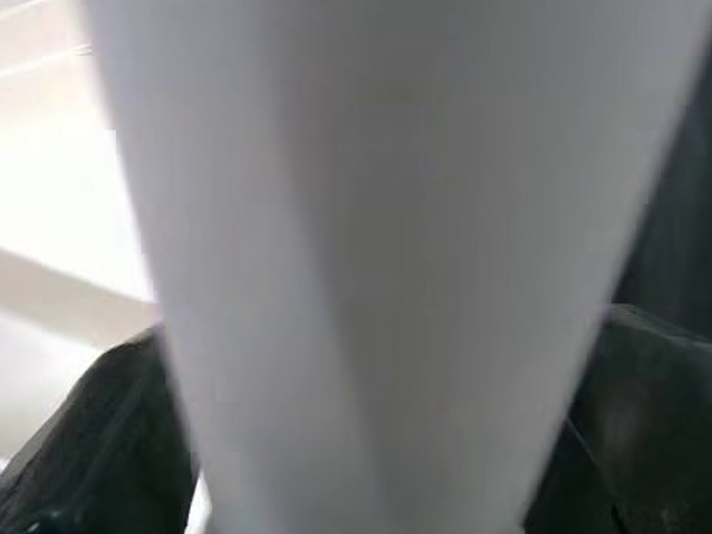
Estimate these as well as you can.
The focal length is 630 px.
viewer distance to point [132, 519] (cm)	6.2
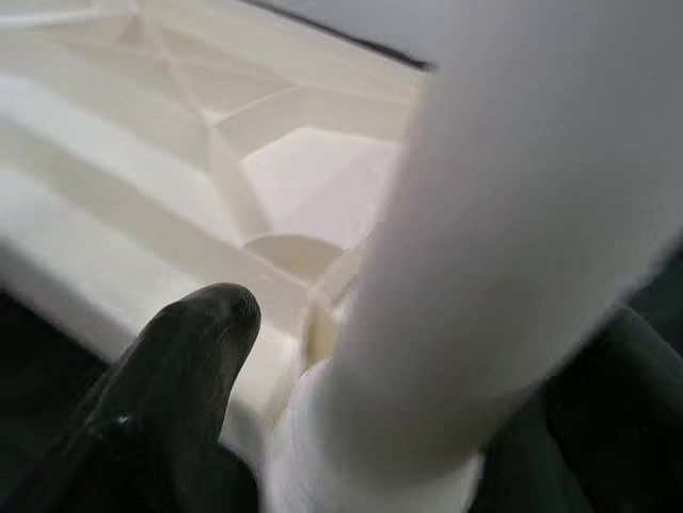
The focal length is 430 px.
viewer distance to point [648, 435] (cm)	5.8
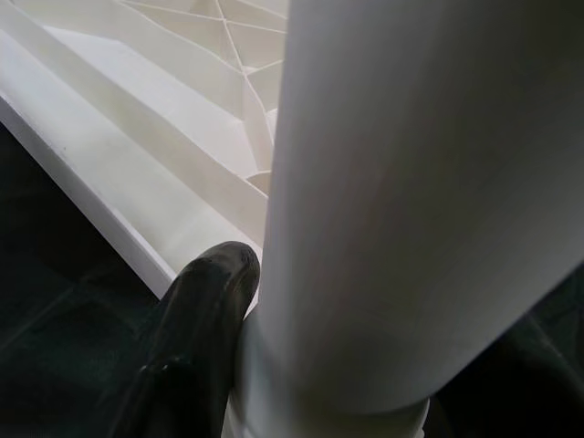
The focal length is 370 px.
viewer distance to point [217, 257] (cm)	7.3
